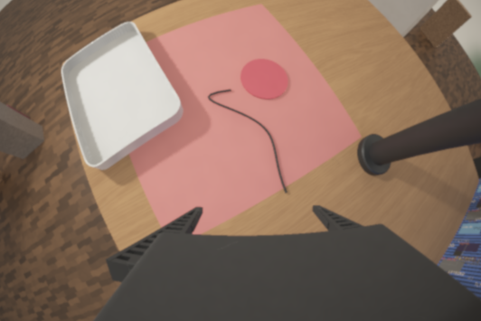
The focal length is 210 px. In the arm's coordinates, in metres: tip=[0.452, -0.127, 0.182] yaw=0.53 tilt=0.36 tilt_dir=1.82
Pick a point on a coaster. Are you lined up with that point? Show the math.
Coaster: at (264, 79)
Where the gripper would land: (237, 205)
Offset right in the picture ≈ 0.055 m
Offset up in the picture ≈ 0.248 m
Picture right, in the arm's axes = (cos(yaw), sin(yaw)) = (cos(0.53), sin(0.53)) = (0.863, 0.506)
Picture up, in the arm's axes = (-sin(yaw), cos(yaw)) = (-0.506, 0.863)
Move = offset right × picture right + offset up × picture up = 0.055 × (0.863, 0.506) + 0.248 × (-0.506, 0.863) = (-0.078, 0.242) m
New position = tip + move = (0.452, -0.127) + (-0.078, 0.242) = (0.374, 0.115) m
Distance to move = √((-0.078)² + 0.242²) = 0.254 m
Lined up (within 0.02 m)? 0.254 ≥ 0.02, so no
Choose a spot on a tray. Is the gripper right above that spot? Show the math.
Tray: at (117, 96)
Where the gripper would land: (237, 205)
Offset right in the picture ≈ -0.251 m
Offset up in the picture ≈ 0.207 m
Picture right, in the arm's axes = (cos(yaw), sin(yaw)) = (cos(0.53), sin(0.53)) = (0.863, 0.506)
Picture up, in the arm's axes = (-sin(yaw), cos(yaw)) = (-0.506, 0.863)
Move = offset right × picture right + offset up × picture up = -0.251 × (0.863, 0.506) + 0.207 × (-0.506, 0.863) = (-0.321, 0.052) m
New position = tip + move = (0.452, -0.127) + (-0.321, 0.052) = (0.131, -0.075) m
Distance to move = √((-0.321)² + 0.052²) = 0.325 m
Lined up (within 0.02 m)? 0.325 ≥ 0.02, so no
